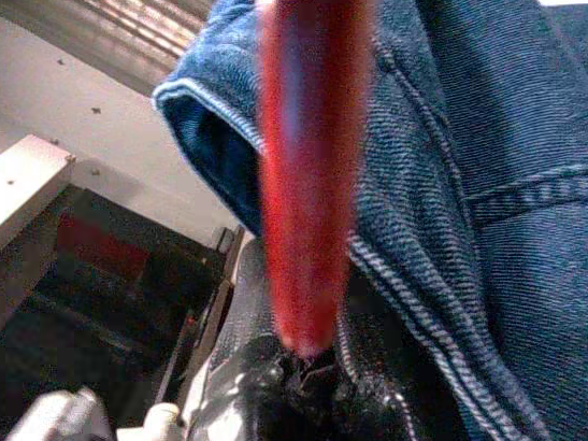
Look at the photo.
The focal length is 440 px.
**Question:** Which sits further from the lens, point <349, 340> or point <483, 172>?
**Answer:** Point <483, 172>

**Question:** Tell me the distance between point <335, 370> and point <349, 340>. No need to be exact.
**Answer:** Around 5mm

**Question:** What is the distance between the camera and point <381, 198>? No need to be exact.
**Answer:** Around 76mm

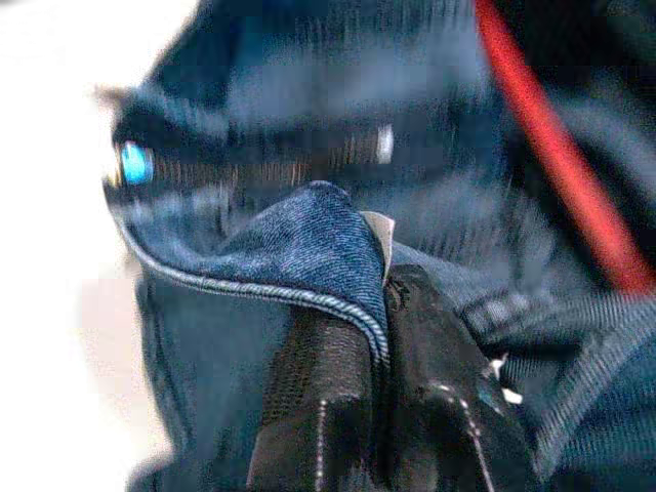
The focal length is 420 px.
**Question:** Which sits further from the lens, point <394, 294> or point <98, 386>?
**Answer:** Point <98, 386>

**Question:** Tell me the distance between point <329, 226> and point <378, 299>. No need to be exact.
**Answer:** Around 21mm

**Question:** What is the distance between the camera and point <378, 299>? No need to be exact.
**Answer:** Around 70mm

